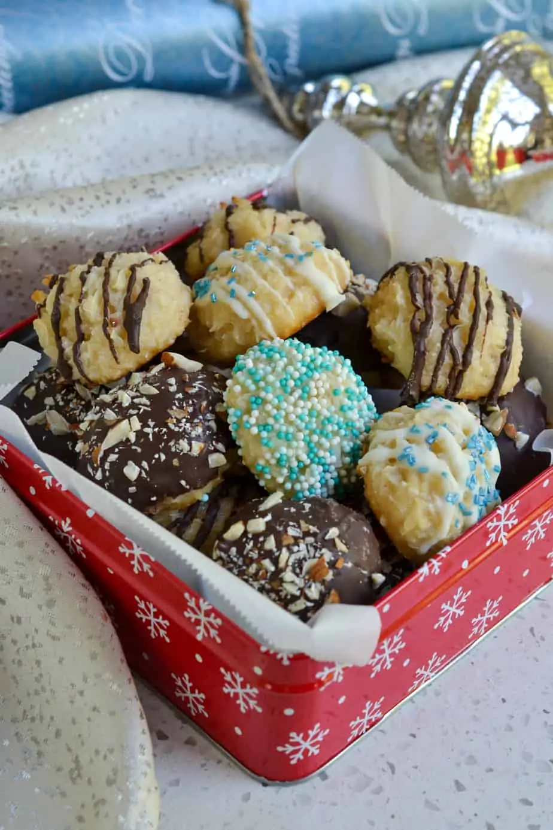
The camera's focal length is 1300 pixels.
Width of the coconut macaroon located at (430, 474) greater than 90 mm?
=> no
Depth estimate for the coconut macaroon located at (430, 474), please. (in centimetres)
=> approx. 33.4 cm
